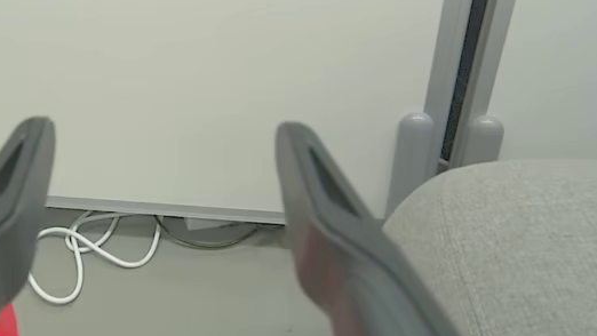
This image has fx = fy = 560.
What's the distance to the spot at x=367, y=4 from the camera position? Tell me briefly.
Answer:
The camera sees the spot at x=367, y=4 at a depth of 647 mm.
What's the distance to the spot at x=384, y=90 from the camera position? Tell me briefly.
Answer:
The camera sees the spot at x=384, y=90 at a depth of 707 mm.
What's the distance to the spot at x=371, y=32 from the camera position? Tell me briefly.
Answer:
The camera sees the spot at x=371, y=32 at a depth of 666 mm.
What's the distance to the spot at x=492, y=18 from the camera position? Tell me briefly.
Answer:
The camera sees the spot at x=492, y=18 at a depth of 666 mm.
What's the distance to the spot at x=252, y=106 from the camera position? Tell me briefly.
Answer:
The camera sees the spot at x=252, y=106 at a depth of 711 mm.
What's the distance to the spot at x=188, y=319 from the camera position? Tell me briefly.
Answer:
The camera sees the spot at x=188, y=319 at a depth of 729 mm.
